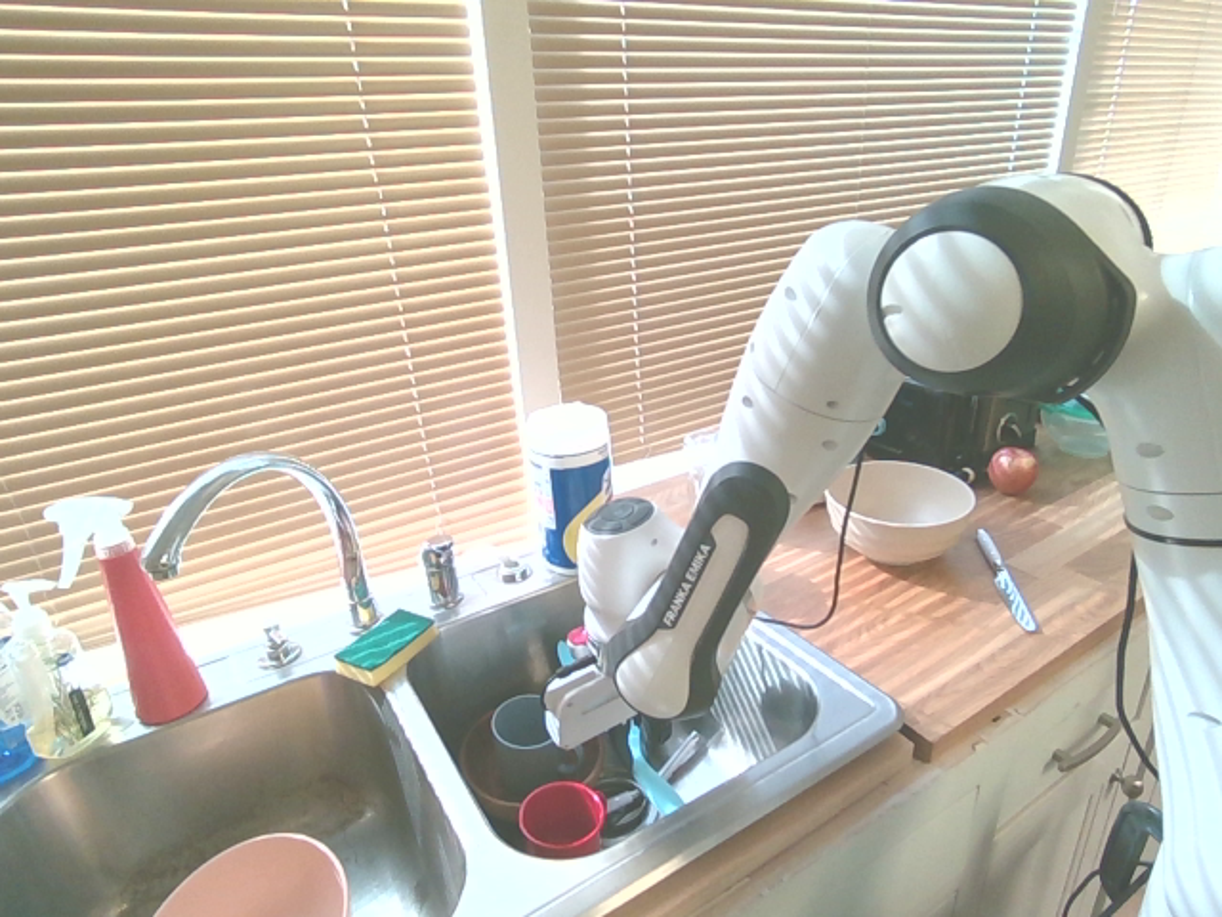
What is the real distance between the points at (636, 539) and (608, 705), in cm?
21.2
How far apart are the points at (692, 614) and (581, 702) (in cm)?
24.3
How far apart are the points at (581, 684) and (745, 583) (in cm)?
28.0
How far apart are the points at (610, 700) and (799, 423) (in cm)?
40.5
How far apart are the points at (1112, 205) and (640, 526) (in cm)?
42.0
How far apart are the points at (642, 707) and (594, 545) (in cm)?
15.0
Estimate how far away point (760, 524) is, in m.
0.530
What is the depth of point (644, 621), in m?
0.603
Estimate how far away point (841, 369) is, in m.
0.491
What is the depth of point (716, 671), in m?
0.606
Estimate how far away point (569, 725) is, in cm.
76.7
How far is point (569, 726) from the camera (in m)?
0.768
